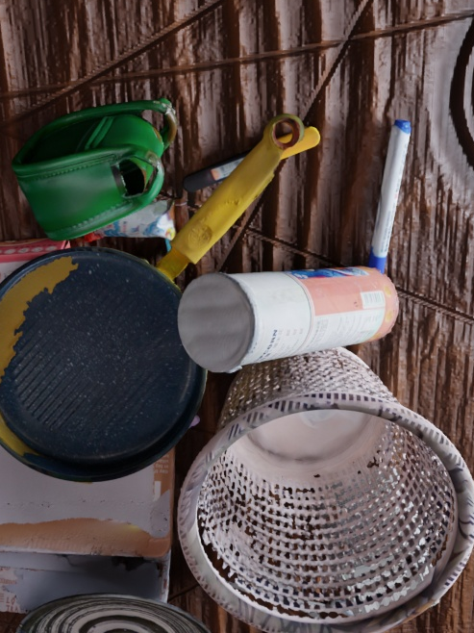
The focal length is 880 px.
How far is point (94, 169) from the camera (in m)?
0.67
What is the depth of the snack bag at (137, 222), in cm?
76.8
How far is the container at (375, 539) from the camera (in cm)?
83.3
